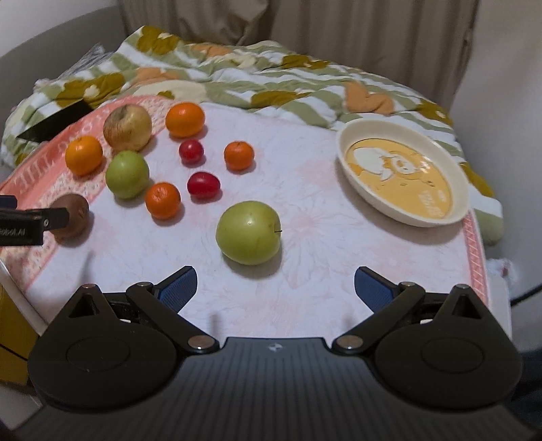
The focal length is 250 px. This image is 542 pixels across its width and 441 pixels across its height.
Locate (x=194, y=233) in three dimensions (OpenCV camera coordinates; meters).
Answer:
(-0.077, 0.024, 0.235)

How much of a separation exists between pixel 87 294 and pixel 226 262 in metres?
0.152

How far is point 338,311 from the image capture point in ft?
0.642

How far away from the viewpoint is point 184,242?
229 mm

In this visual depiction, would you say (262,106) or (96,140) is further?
(262,106)

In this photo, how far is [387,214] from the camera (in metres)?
0.247

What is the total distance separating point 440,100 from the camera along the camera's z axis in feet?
3.587

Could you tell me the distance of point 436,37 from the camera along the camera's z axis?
0.904m

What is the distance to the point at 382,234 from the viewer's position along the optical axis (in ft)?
0.819

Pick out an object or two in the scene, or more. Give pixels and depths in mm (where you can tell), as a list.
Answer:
- cream bowl [444,217]
- green apple [248,232]: 192 mm

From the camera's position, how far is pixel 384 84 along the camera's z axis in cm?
101.3

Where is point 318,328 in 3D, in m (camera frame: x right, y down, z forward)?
(0.036, 0.096, 0.185)

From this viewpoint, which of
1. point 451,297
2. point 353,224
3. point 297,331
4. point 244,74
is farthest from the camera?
point 244,74

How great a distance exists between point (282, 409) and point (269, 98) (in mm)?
819

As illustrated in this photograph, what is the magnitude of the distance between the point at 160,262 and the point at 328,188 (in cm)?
19.7

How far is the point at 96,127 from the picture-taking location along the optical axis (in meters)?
0.348

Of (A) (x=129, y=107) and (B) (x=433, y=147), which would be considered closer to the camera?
(A) (x=129, y=107)

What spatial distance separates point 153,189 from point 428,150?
1.236ft
